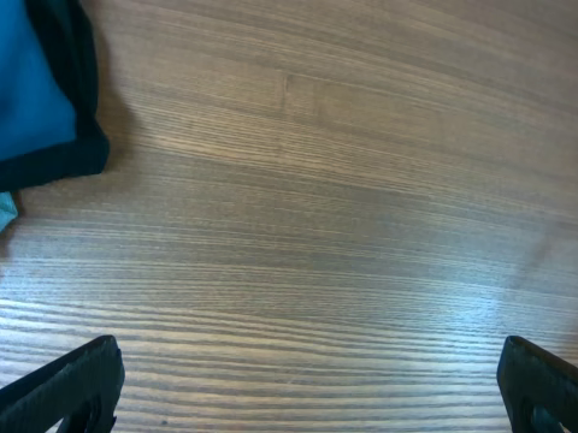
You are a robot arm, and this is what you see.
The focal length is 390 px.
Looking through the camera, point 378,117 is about 377 millimeters away.
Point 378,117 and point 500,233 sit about 168 millimeters from each other.
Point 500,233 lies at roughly 376 millimeters from the camera.
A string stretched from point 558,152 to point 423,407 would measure 334 millimeters.
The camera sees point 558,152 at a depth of 434 millimeters.
